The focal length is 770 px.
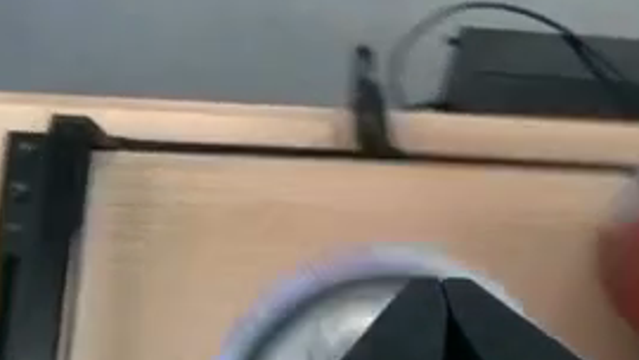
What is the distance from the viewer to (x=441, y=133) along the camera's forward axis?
0.385 m

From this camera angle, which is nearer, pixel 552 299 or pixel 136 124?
pixel 552 299

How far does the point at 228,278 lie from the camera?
0.803 ft

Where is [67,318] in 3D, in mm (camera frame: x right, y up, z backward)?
(-75, -41, -234)

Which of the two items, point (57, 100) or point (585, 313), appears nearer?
point (585, 313)

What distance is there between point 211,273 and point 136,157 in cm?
4.6

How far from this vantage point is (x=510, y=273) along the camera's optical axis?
0.787 feet

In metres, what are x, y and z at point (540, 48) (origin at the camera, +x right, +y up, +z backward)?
(0.226, 0.134, -0.767)

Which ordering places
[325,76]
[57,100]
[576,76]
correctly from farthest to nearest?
1. [325,76]
2. [576,76]
3. [57,100]

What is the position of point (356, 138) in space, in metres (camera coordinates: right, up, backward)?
(0.019, 0.020, -0.381)

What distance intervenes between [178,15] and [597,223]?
1.190 meters

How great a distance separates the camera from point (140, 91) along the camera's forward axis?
1.318 meters

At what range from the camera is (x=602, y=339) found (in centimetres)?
23.4

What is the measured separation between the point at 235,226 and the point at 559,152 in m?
0.196

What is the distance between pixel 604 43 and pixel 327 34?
25.02 inches

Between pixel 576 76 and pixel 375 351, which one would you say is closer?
pixel 375 351

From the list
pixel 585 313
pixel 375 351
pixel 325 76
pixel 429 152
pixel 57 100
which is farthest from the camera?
pixel 325 76

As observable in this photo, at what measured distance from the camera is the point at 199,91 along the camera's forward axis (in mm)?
1313

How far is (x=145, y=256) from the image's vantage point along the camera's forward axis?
24.8 cm

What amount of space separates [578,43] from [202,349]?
634mm

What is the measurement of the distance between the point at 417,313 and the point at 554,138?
1.025 feet

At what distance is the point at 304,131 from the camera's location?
39.0 cm

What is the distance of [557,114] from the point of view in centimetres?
74.2
